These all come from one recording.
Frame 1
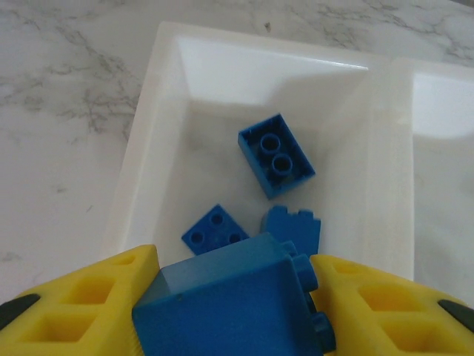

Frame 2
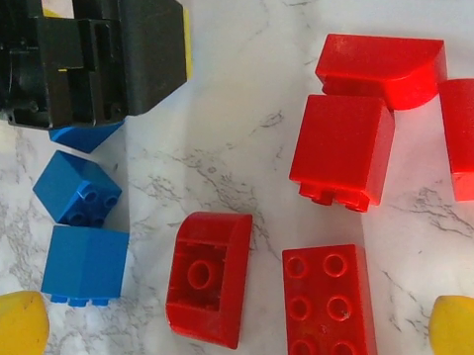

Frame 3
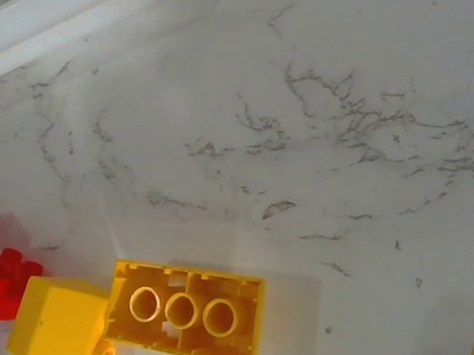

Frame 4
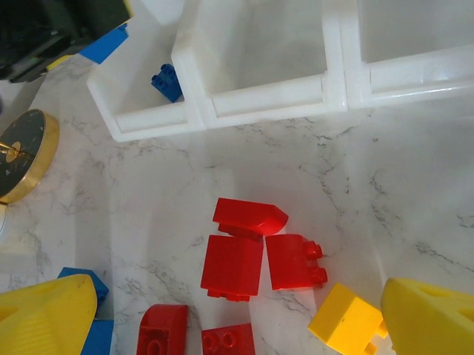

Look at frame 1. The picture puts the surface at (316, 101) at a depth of 180 mm.
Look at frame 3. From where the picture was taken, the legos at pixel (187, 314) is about 188 mm away.
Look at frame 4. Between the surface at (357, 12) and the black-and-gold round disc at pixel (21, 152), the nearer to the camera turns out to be the surface at (357, 12).
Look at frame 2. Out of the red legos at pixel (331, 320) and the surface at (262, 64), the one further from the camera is the surface at (262, 64).
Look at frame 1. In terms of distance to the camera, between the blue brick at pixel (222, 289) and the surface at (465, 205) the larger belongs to the surface at (465, 205).
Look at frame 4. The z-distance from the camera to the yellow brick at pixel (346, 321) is 160 mm.
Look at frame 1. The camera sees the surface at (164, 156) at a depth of 164 mm.
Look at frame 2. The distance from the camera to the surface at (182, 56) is 186 mm.
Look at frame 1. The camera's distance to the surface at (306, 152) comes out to 213 mm.
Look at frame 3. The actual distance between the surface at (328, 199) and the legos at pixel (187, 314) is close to 71 mm.
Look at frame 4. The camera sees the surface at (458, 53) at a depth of 168 mm.
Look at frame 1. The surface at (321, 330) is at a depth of 58 mm.
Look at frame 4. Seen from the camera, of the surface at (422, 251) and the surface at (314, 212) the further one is the surface at (314, 212).
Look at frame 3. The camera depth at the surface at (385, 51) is 198 mm.
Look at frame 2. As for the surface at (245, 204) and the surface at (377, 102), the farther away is the surface at (245, 204).
